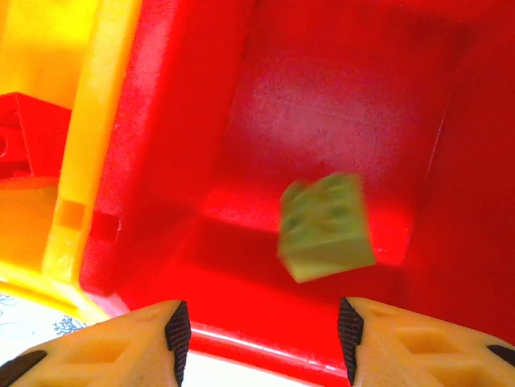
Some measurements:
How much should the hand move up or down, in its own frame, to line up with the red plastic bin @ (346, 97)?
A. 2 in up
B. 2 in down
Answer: A
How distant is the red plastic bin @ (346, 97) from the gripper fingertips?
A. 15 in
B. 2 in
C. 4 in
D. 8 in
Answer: C
